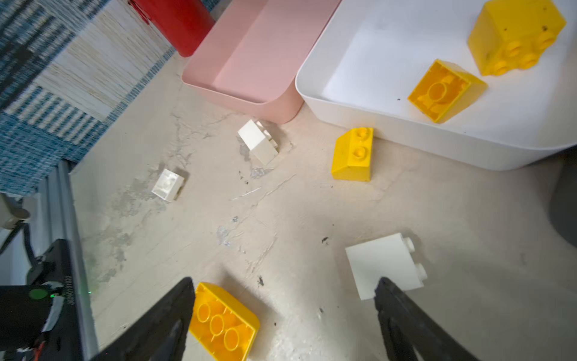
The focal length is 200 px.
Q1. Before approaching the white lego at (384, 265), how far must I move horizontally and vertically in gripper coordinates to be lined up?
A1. Right by 0.066 m, down by 0.020 m

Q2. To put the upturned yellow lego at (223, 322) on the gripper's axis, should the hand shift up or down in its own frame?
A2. Down

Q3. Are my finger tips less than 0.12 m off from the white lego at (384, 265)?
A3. Yes

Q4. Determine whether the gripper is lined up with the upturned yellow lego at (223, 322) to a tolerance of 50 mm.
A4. No

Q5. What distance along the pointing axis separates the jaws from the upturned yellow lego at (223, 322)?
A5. ~0.031 m

